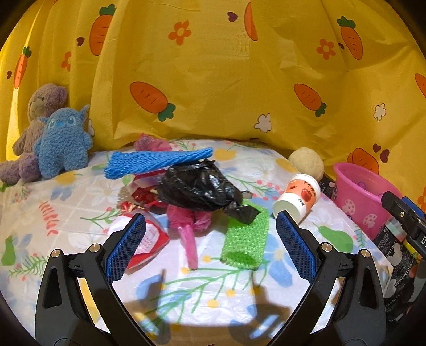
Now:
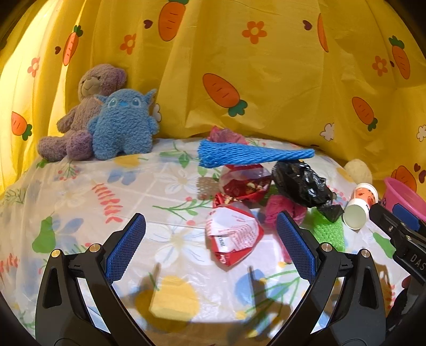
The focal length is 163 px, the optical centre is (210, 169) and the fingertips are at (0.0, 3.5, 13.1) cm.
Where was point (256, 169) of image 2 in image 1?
[160, 174]
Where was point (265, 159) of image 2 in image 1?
[157, 165]
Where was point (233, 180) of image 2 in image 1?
[139, 188]
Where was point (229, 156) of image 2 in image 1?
[129, 166]
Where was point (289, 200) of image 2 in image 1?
[177, 204]
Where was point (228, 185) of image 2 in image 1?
[136, 193]
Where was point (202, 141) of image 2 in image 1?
[113, 154]
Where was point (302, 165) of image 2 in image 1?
[199, 166]
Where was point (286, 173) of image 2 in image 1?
[166, 178]
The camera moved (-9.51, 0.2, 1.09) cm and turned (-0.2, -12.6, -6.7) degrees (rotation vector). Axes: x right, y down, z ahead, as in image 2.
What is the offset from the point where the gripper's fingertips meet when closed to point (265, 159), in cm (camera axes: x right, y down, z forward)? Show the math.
Same point in image 1: (157, 165)
Lens distortion: small
With the camera's turn undone = (157, 165) rotated by (0.2, 12.6, 6.7) degrees = (195, 161)
Disparity in x = 195 - 265 = -70 px
Pixels from centre = 195 - 210 = -15 px
Depth = (focal length * move right - pixels from centre * move ahead) / disparity = (163 * (-9.51) - (-15) * 1.09) / (-70) = (-1550.13 - (-16.35)) / (-70) = -1533.78 / (-70) = 21.9 cm
Right of the camera: about 7.6 cm
Down from the camera: about -1.5 cm
From the fingertips = (right, down, depth) - fingertips = (7.6, -1.5, 21.9) - (0.0, 3.5, 13.1) = (7.6, -5.0, 8.8) cm
Between the fingers? no
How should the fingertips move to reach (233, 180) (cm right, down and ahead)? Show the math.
Same point in image 1: (139, 188)
Lens distortion: too large to triangulate
Estimated depth: about 24.4 cm
Right of the camera = (x - centre x) * depth / focal length = (233 - 210) * 24.4 / 163 = 3.4 cm
Down from the camera = (y - centre y) * depth / focal length = (180 - 169) * 24.4 / 163 = 1.6 cm
From the fingertips = (right, down, depth) - fingertips = (3.4, 1.6, 24.4) - (0.0, 3.5, 13.1) = (3.4, -1.9, 11.3) cm
Between the fingers? no
